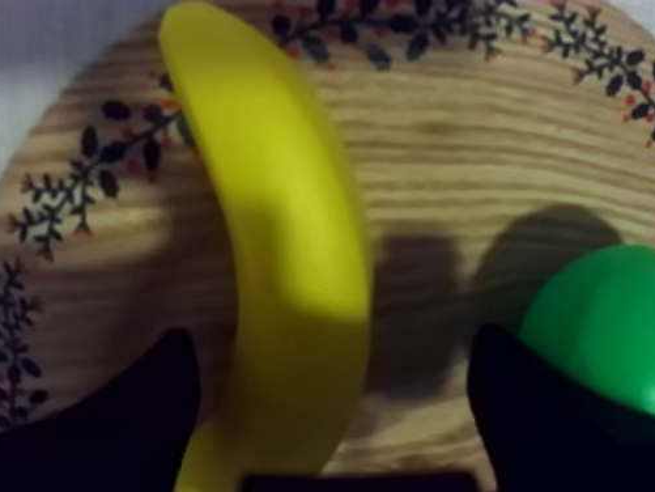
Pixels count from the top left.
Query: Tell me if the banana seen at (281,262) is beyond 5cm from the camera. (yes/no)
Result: Yes.
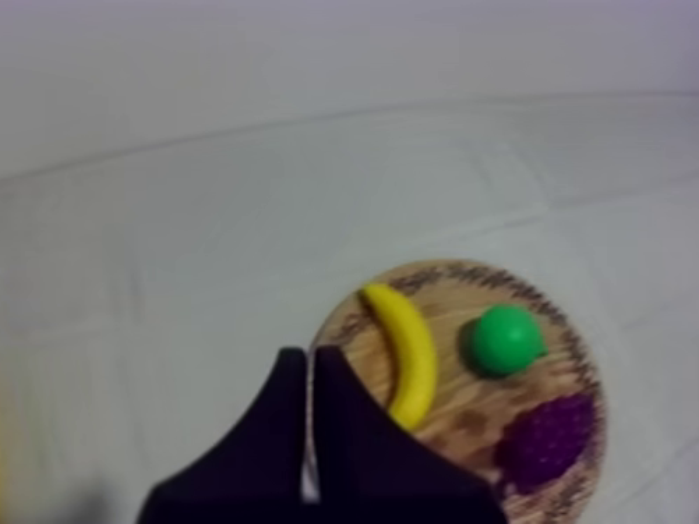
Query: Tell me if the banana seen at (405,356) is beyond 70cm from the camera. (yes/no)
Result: No.
